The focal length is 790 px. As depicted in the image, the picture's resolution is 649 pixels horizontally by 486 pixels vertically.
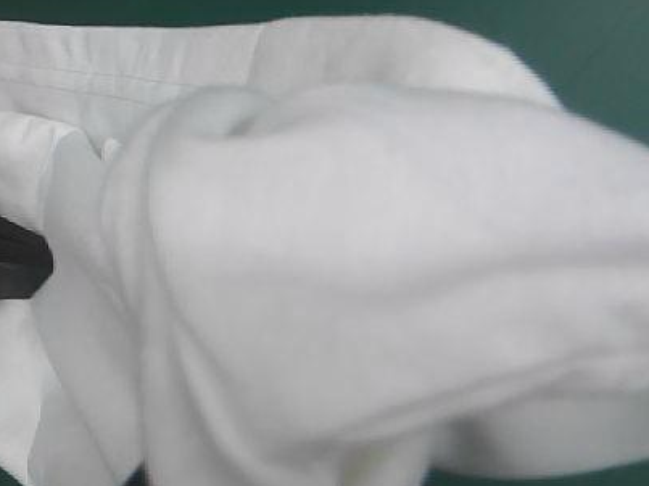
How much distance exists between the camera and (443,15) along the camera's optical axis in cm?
23.4

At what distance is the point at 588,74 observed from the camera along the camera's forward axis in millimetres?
223

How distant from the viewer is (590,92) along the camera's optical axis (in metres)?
0.223

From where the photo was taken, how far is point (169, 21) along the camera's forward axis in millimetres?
263

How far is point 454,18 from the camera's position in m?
0.233

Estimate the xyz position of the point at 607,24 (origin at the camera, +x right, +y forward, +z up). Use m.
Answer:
(0.076, 0.220, 0.059)

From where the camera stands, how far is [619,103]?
22.1 centimetres

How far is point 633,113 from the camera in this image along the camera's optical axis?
8.66 inches

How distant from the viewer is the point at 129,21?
0.877ft

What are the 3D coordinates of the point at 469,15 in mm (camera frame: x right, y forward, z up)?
(41, 232, 66)

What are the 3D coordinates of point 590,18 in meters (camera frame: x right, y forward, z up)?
(0.072, 0.222, 0.061)

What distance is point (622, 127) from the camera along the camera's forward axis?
22.1cm
